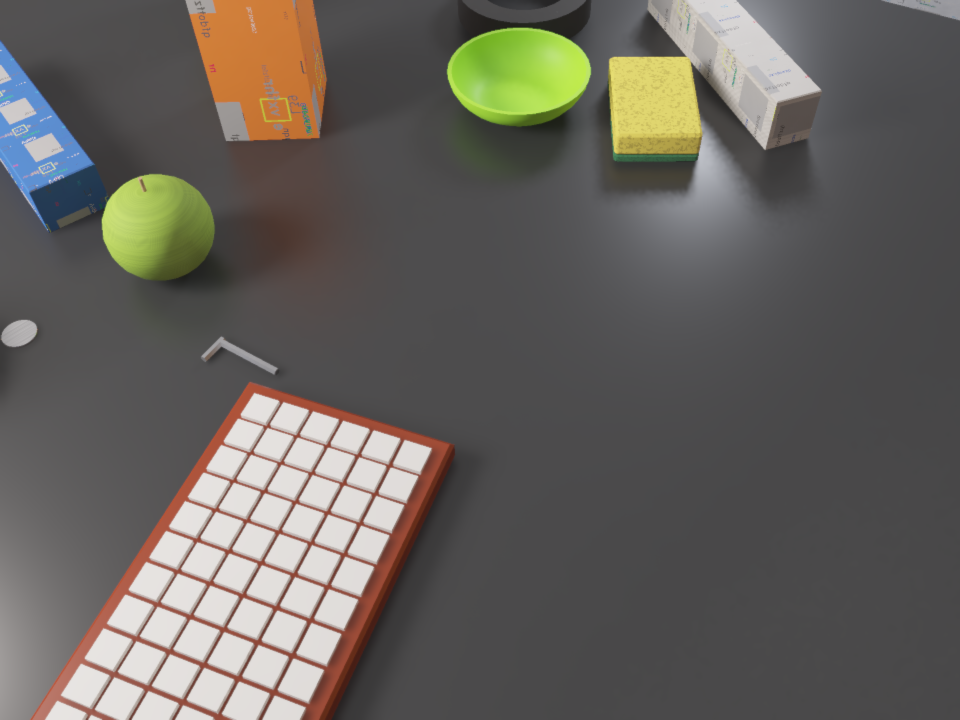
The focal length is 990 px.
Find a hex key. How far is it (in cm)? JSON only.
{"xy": [239, 352], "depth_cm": 61.1}
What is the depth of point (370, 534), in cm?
51.6
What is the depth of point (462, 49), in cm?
75.5
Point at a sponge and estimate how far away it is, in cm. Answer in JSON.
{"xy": [653, 109], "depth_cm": 71.2}
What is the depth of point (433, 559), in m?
0.525
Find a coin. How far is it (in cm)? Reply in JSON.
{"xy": [19, 334], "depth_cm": 62.7}
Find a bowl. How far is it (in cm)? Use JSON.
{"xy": [518, 76], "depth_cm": 77.4}
